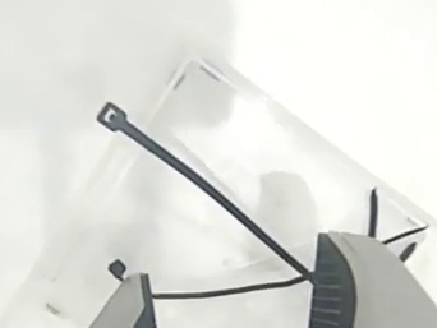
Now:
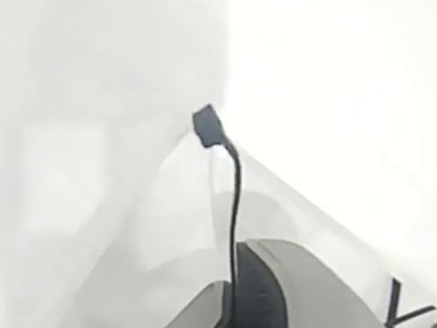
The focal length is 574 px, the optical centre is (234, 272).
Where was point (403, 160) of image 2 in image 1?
[390, 89]
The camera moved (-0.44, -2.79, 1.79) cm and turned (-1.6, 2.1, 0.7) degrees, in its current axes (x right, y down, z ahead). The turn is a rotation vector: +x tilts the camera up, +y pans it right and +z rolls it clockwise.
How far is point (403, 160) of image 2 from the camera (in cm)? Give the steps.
Match in image 1: (390, 89)
Lens distortion: small
Without the rotation = (390, 89) rotated by (1.6, -2.1, -0.7) degrees = (367, 71)
Parallax in y = 71 - 160 = -89 px
Pixels from centre = 71 - 272 = -201 px
Depth = (focal length · move down - pixels from centre · move ahead) / parallax = (574 · (-2.79) - (-201) · 1.79) / (-89) = (-1601.46 - (-359.79)) / (-89) = -1241.67 / (-89) = 14.0 cm
